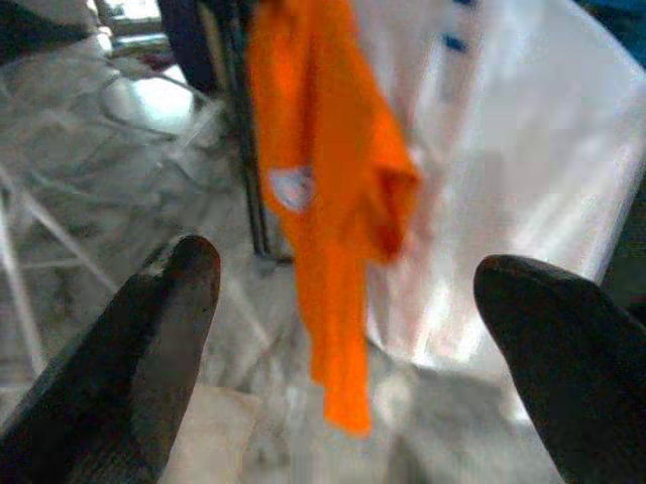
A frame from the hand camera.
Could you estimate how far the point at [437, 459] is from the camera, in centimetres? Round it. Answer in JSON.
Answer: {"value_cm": 78}
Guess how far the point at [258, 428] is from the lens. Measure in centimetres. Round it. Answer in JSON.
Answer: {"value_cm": 82}
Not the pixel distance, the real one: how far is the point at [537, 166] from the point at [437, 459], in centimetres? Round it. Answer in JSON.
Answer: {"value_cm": 62}
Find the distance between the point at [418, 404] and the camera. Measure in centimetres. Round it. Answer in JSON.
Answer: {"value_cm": 86}
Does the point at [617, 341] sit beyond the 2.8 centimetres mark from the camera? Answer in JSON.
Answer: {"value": true}
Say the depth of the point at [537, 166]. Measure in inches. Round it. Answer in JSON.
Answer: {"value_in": 16}
